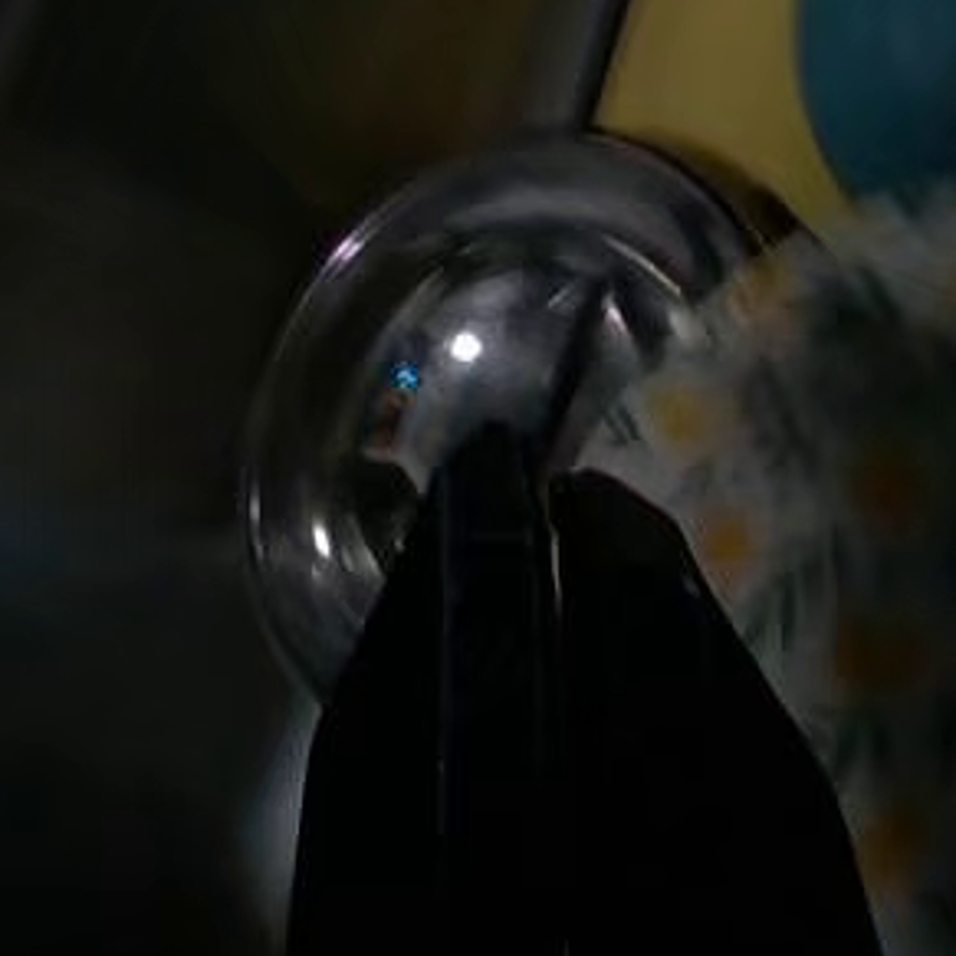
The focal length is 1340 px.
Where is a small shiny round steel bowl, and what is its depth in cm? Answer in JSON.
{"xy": [530, 274], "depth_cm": 38.6}
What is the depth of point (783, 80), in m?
0.39
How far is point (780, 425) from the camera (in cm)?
21.6
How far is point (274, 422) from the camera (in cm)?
39.9
